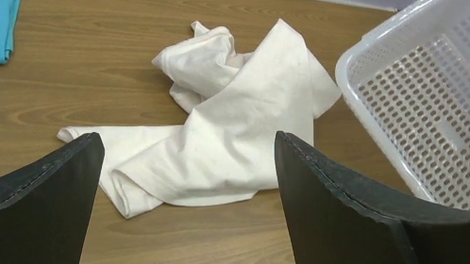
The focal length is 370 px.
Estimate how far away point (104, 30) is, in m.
0.568
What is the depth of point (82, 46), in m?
0.538
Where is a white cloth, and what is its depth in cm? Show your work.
Location: (213, 159)
Opposite edges: (113, 202), (306, 47)
Size in pixels = sqrt((306 - 113)^2 + (202 - 47)^2) = 248 px
True size: about 31.5 cm
Depth = focal length * true size / size in pixels = 370 * 31.5 / 248 = 47.0 cm
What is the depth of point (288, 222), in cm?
13.0
